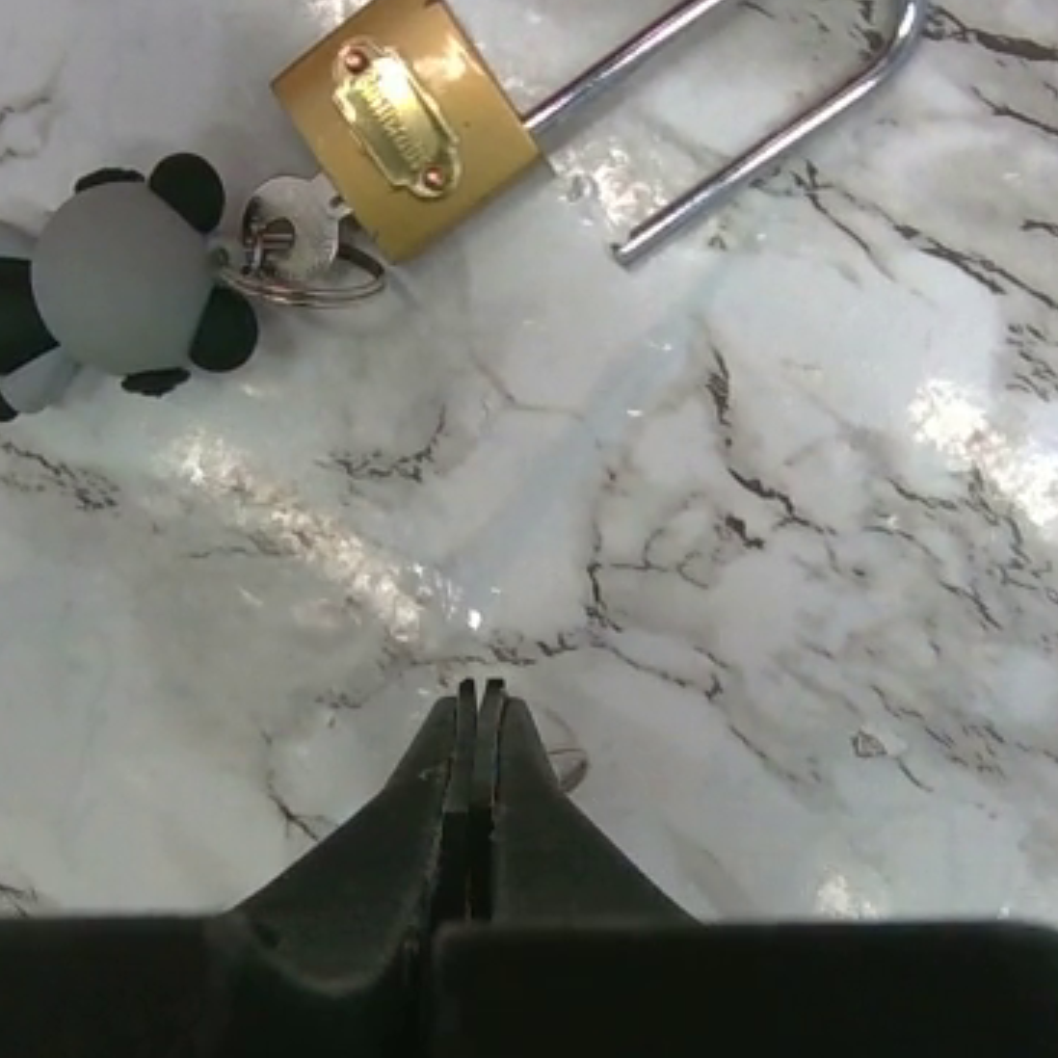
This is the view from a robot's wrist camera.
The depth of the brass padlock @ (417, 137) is 15.1 cm.
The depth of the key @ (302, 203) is 16.1 cm.
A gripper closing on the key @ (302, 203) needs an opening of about 1.5 cm.
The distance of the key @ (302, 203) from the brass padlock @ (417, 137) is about 2.1 cm.
